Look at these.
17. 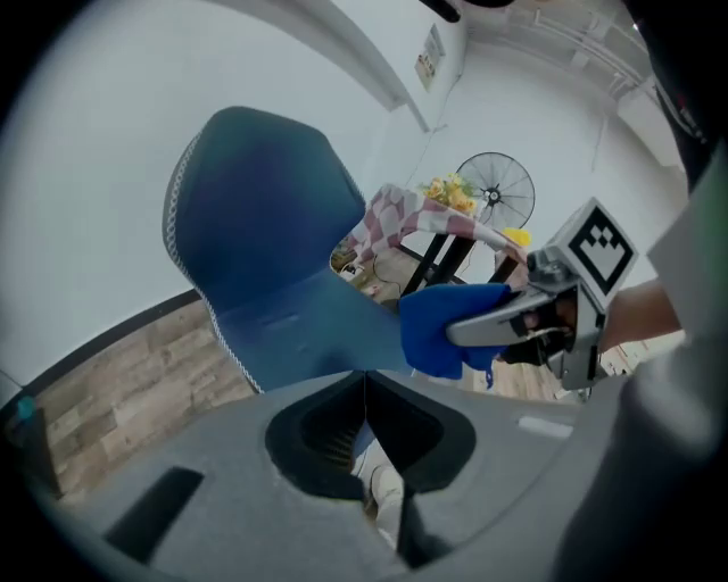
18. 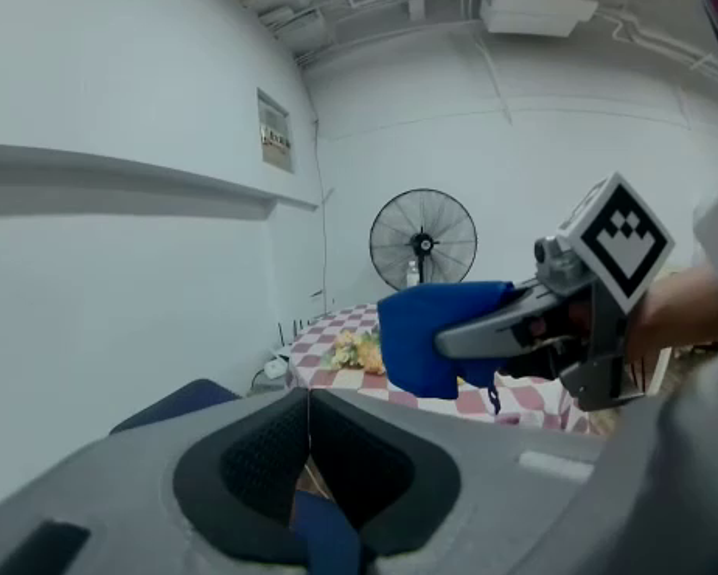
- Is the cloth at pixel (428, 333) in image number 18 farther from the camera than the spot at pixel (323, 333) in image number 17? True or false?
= False.
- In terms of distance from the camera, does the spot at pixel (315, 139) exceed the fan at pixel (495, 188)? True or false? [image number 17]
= False.
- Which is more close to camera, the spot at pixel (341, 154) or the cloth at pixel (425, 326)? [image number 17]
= cloth at pixel (425, 326)
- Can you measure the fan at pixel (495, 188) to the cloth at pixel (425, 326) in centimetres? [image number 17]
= 173.9
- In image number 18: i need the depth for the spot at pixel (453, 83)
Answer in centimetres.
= 160.7
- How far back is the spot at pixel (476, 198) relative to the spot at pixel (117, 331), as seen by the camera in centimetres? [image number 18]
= 126.1
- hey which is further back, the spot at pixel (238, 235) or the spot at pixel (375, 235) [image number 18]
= spot at pixel (375, 235)
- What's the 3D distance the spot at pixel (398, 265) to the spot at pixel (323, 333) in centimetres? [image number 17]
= 158.1
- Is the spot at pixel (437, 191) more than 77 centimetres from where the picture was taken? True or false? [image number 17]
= False.
